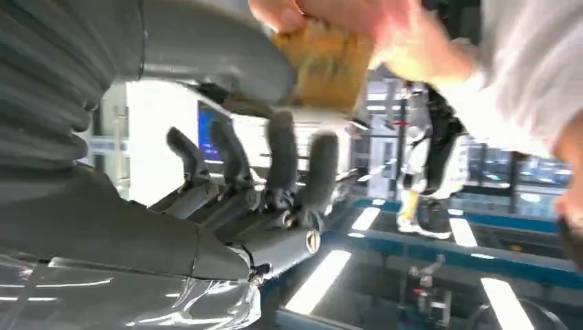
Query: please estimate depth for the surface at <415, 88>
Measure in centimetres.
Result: 163.9 centimetres
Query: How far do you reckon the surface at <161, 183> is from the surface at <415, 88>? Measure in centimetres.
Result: 272.8 centimetres
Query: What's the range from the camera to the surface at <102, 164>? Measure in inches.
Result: 122.8 inches
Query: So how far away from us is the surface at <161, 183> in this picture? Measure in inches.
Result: 128.1 inches
